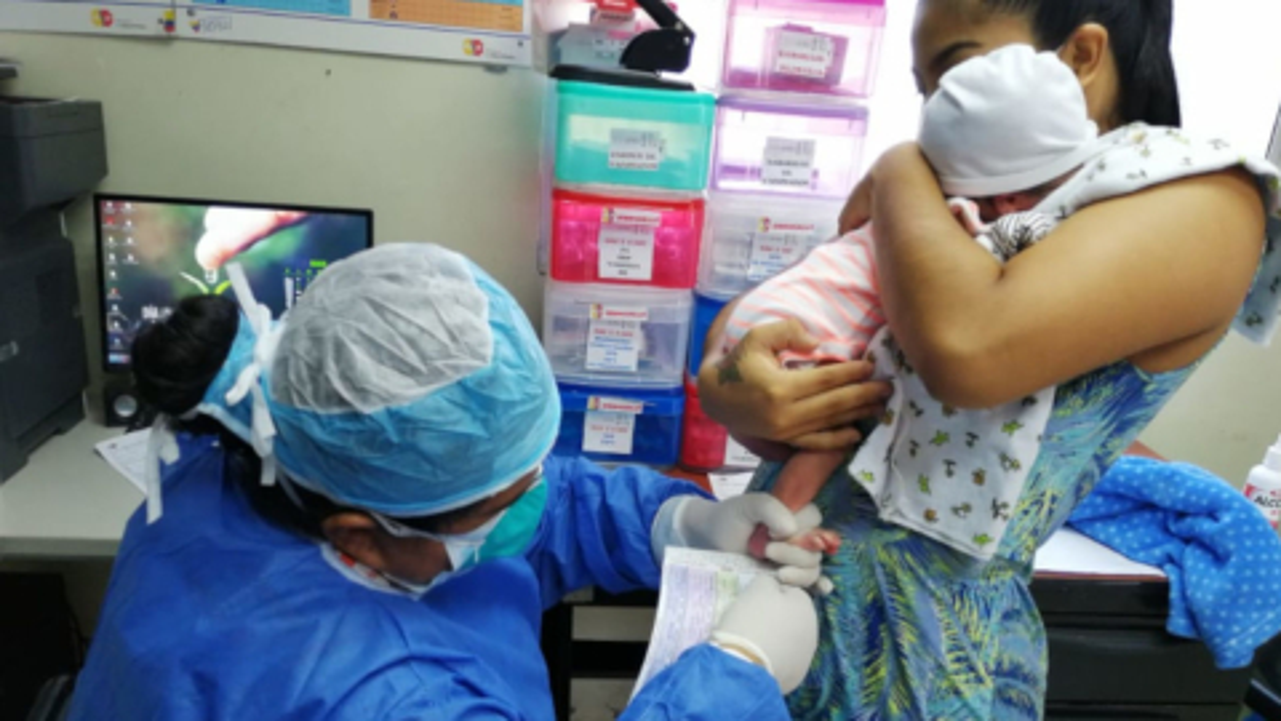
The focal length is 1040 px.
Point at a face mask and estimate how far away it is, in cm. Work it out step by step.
Position in the image: (484, 538)
Endpoints: (401, 583), (540, 516)
Span in pixels = √((540 − 401)² + (583 − 516)²) = 154 px
Real span ≈ 13.1 cm
Distance = focal length × real span / span in pixels = 1040 × 13.1 / 154 = 88.5 cm
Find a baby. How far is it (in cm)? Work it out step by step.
Position in the image: (970, 158)
Endpoints: (756, 548), (1055, 57)
Span in pixels = √((1055 − 756)² + (548 − 57)²) = 575 px
Real span ≈ 42.0 cm
Distance = focal length × real span / span in pixels = 1040 × 42.0 / 575 = 76.0 cm
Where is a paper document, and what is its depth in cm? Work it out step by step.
Position in the image: (692, 602)
Endpoints: (633, 695), (729, 554)
Span in pixels = √((729 − 633)² + (695 − 554)²) = 171 px
Real span ≈ 14.5 cm
Distance = focal length × real span / span in pixels = 1040 × 14.5 / 171 = 88.2 cm
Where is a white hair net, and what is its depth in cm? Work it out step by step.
Position in the image: (401, 383)
Endpoints: (222, 372), (559, 399)
Span in pixels = √((559 − 222)² + (399 − 372)²) = 338 px
Real span ≈ 25.0 cm
Distance = focal length × real span / span in pixels = 1040 × 25.0 / 338 = 76.9 cm
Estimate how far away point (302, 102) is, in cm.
149.7
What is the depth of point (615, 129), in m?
1.345
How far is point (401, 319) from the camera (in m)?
0.754
